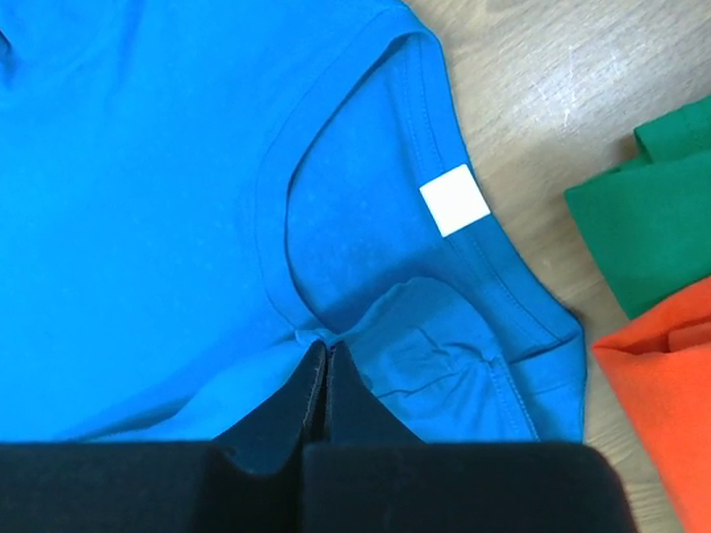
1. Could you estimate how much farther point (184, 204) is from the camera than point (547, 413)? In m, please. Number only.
0.044
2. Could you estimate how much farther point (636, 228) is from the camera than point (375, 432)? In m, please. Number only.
0.087
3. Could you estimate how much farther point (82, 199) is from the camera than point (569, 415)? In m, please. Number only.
0.069
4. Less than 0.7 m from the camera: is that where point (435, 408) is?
yes
